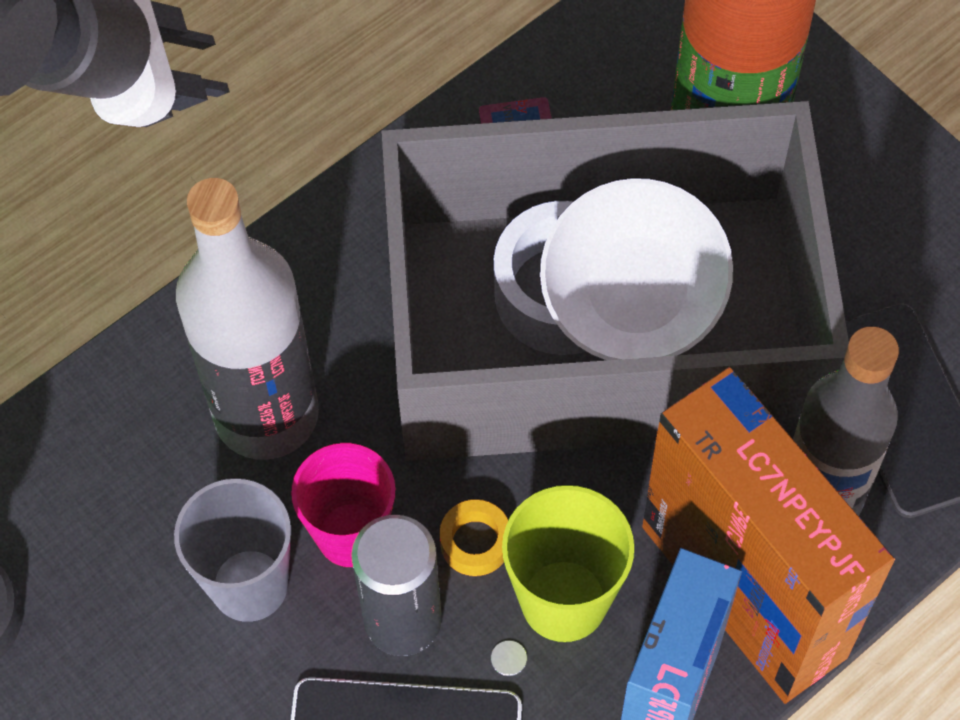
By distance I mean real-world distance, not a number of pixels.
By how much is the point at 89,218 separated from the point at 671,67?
34.21 inches

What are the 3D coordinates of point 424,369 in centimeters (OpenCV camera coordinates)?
(-4.0, 0.7, 150.7)

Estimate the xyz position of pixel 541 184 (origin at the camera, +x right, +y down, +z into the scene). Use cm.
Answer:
(4.5, -12.8, 152.0)

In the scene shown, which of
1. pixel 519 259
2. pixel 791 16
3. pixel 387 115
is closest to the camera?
pixel 791 16

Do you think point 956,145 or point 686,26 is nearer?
point 686,26

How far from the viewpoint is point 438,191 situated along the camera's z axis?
59.79 inches

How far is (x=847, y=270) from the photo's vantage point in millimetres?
1541

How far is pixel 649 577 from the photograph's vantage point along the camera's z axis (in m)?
1.439

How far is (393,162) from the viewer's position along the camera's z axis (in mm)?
1446

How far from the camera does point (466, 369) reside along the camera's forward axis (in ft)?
4.942

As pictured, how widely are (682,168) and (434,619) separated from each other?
0.381 m

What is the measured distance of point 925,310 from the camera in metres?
1.526

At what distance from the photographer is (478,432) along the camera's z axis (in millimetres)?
1444

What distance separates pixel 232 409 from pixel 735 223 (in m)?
0.410

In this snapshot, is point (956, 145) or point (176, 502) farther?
point (956, 145)

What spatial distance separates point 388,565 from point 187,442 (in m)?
0.248

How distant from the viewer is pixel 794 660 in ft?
4.353
